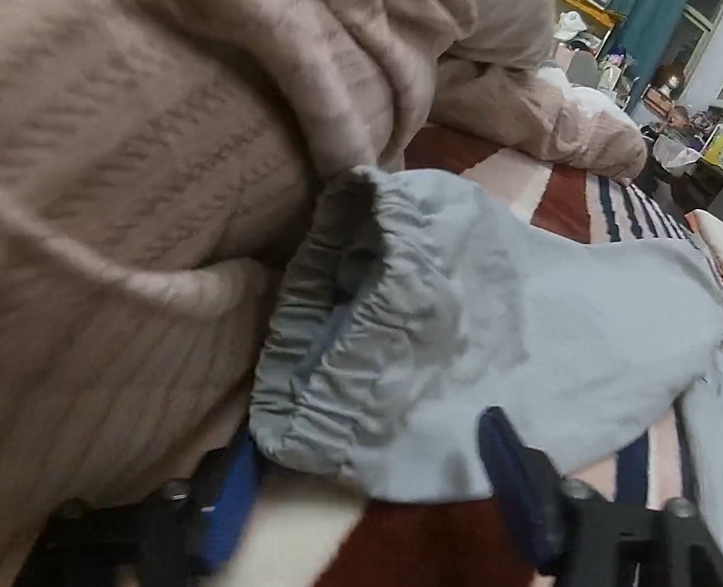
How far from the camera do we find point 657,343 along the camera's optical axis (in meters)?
0.195

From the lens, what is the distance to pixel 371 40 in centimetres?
11.6

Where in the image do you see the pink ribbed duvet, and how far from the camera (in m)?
(63, 202), 0.038 m

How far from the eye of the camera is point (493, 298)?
0.166 metres

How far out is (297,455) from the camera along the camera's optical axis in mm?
89

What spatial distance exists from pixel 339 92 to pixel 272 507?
113 mm

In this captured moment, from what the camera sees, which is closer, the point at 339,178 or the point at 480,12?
the point at 339,178

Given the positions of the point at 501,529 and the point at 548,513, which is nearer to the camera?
the point at 548,513

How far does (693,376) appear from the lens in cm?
18.6

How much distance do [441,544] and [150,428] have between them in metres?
0.096

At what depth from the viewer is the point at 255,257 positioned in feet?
0.313

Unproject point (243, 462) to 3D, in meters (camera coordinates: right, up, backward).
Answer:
(-0.030, -0.042, -0.087)

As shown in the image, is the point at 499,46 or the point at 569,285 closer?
the point at 569,285

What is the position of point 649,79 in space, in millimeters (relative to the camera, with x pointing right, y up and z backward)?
(1943, 1516, -1788)

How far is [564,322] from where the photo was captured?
0.190 m

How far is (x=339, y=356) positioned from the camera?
0.087 meters

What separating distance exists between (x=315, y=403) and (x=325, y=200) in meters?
0.050

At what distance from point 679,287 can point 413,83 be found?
287 mm
